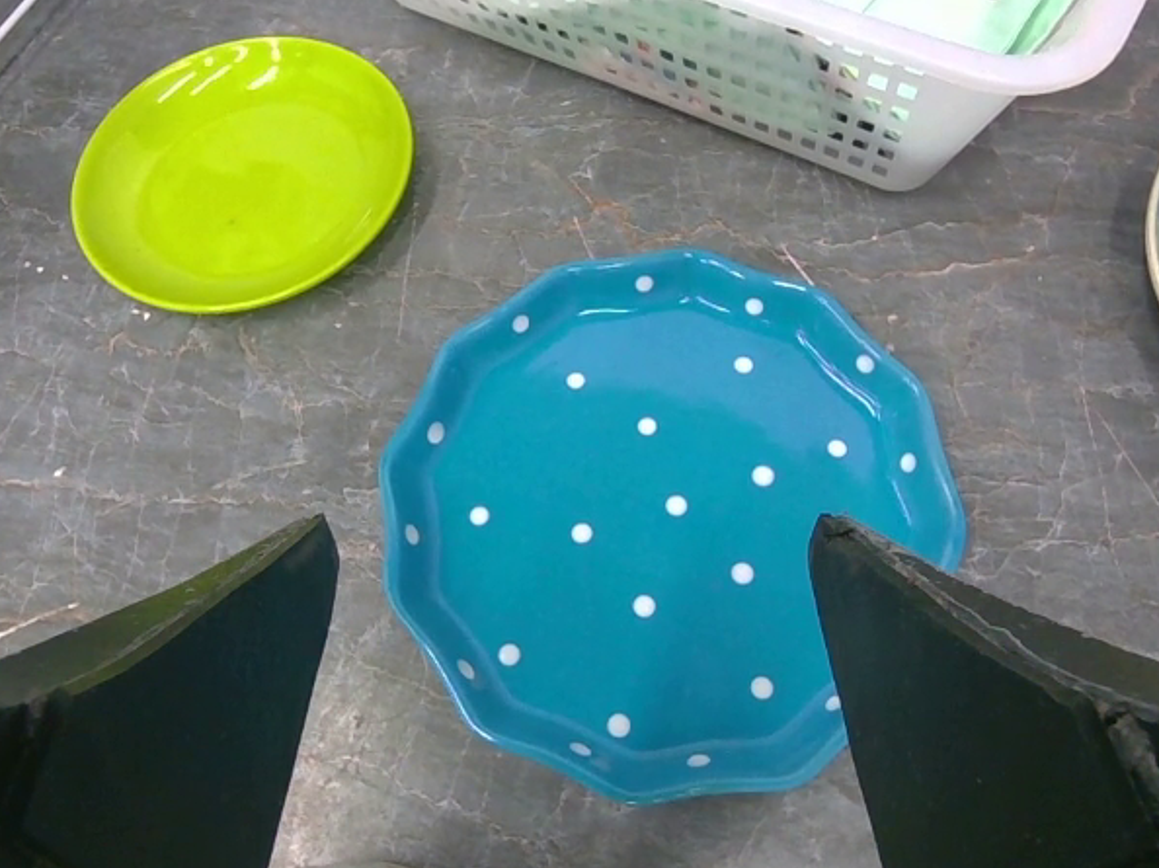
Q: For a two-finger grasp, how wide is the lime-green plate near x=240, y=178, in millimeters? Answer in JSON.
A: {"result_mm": 150}
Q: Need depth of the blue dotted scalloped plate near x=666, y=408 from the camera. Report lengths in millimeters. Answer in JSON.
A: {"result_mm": 316}
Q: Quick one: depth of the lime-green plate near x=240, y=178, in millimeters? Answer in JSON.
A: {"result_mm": 379}
